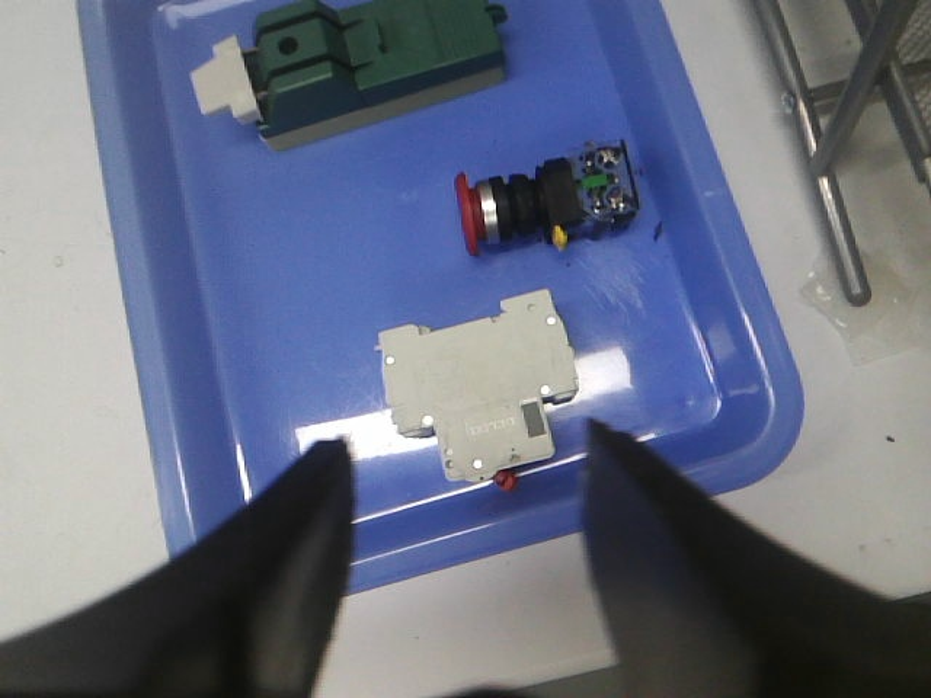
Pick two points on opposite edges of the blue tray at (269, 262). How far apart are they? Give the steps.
True span ≈ 26.3 cm
Opposite edges: (128, 310), (733, 207)
Apparent span = √((733 - 128)² + (310 - 207)²) = 614 px
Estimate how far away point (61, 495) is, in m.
0.334
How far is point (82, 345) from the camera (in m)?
0.346
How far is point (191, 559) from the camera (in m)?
0.081
